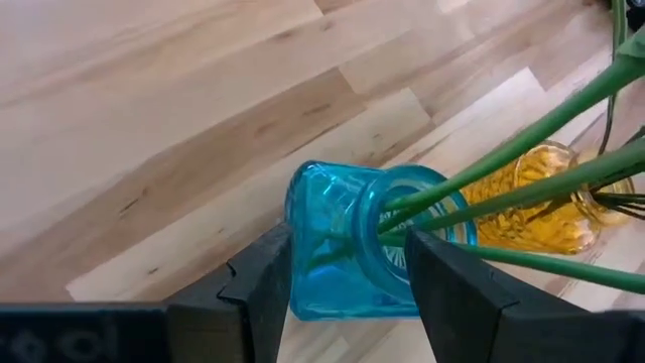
Would pulling the yellow vase near [554, 227] to the left bring it closer to the centre of the photo? yes
To give the yellow vase near [554, 227] more sideways clearance from the blue vase near [350, 280], which way should the yellow vase near [554, 227] be slid in the image, left or right? right
